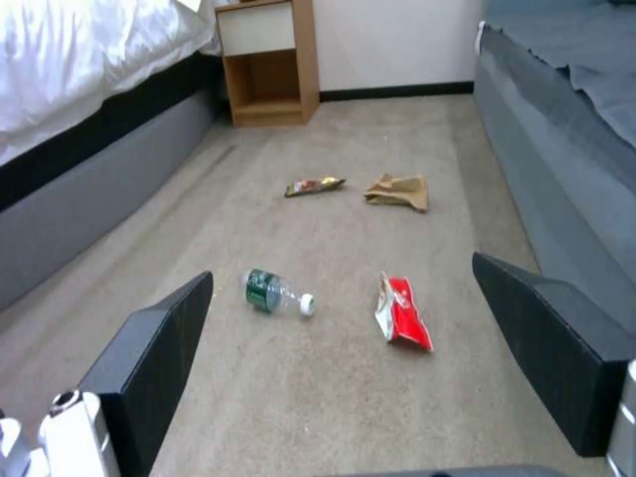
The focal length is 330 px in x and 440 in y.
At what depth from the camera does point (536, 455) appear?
1.465ft

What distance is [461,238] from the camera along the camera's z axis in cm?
81.6

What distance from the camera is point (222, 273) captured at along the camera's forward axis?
32.82 inches

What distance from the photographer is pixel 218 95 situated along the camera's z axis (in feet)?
5.813

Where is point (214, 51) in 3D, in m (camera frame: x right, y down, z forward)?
(-0.475, -0.639, 1.521)

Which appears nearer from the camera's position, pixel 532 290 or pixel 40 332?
pixel 532 290

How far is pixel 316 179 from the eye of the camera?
3.795 ft

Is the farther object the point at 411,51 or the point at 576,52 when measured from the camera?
the point at 411,51

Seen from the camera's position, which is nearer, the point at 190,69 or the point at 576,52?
the point at 576,52

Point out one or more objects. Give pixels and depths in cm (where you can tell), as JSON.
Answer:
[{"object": "clear bottle", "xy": [275, 291]}, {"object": "brown-yellow snack wrapper", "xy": [315, 185], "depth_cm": 108.5}, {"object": "red-and-white wrapper", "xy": [403, 318], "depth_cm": 59.3}]

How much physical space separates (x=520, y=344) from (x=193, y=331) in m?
0.105

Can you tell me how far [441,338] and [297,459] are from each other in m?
0.307

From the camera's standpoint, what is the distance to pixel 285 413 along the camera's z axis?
1.763 ft

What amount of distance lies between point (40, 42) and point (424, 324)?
104.2 cm

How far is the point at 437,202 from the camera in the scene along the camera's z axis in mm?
953

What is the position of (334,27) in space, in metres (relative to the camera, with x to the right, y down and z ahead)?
(0.092, -0.809, 1.705)

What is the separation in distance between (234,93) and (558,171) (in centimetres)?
144.4

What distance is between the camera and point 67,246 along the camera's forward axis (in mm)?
947
